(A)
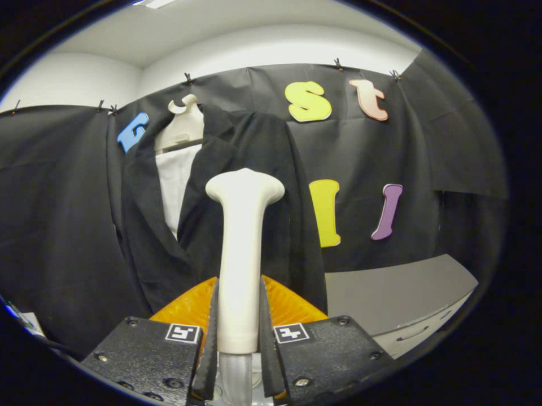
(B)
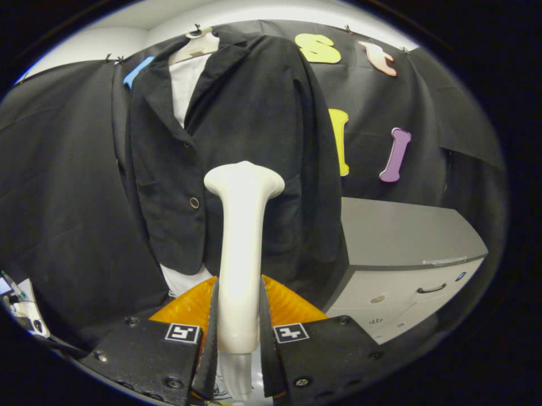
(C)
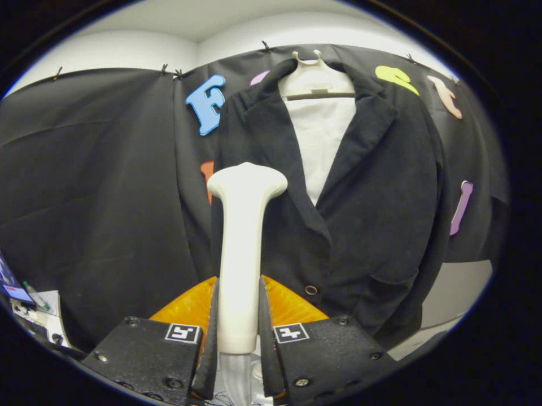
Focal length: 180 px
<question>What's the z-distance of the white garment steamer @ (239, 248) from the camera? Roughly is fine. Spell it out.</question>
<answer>One hundred thirty millimetres</answer>
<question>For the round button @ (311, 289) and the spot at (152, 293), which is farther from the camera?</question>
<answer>The spot at (152, 293)</answer>
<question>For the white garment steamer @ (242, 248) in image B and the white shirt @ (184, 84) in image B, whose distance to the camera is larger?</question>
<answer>The white shirt</answer>
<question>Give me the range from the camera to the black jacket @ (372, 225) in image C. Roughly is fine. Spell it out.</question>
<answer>Two hundred twenty-nine millimetres</answer>
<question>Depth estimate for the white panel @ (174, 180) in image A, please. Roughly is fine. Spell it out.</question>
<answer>Three hundred three millimetres</answer>
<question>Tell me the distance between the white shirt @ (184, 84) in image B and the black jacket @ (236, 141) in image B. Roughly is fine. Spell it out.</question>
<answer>One hundred ninety-three millimetres</answer>
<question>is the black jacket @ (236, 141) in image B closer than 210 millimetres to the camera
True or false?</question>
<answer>False</answer>
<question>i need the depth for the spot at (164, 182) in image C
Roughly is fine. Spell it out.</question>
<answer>Seven hundred sixty-eight millimetres</answer>
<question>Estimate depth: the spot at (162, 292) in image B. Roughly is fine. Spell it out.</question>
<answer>One thousand ten millimetres</answer>
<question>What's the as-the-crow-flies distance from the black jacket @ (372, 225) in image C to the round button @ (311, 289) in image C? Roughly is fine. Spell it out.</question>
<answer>One hundred forty-nine millimetres</answer>
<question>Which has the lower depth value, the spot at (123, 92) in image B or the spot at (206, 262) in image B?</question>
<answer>The spot at (206, 262) in image B</answer>
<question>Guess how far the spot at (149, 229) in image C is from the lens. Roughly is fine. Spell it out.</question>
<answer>Seven hundred seven millimetres</answer>
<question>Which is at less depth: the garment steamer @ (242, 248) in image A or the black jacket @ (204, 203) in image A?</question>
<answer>The garment steamer</answer>
